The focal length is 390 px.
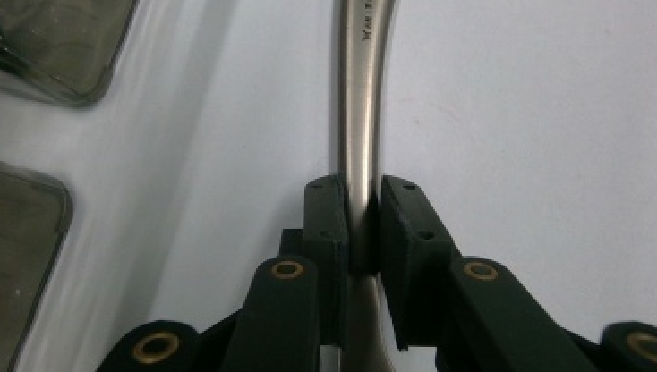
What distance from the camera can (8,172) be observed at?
0.299 ft

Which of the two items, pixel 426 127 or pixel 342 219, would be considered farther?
pixel 426 127

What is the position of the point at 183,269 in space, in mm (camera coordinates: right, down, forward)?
(-42, 24, 111)

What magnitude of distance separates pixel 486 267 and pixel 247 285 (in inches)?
2.63

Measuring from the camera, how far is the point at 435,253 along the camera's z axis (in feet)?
0.234

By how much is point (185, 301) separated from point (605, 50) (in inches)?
5.89

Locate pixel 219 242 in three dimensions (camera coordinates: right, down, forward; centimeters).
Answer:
(-3.2, 1.6, 11.2)

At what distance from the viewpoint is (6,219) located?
0.091 metres

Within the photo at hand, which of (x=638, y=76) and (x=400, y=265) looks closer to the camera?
(x=400, y=265)

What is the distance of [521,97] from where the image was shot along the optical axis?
0.120 m

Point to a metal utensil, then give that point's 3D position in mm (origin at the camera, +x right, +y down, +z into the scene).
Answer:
[358, 104], at (8, -22, 105)

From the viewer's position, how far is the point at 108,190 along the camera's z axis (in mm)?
116

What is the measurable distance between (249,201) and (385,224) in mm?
45

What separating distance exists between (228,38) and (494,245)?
10.3 centimetres

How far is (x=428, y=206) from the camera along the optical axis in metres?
0.082

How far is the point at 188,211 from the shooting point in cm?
11.4

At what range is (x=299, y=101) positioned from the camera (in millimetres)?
120
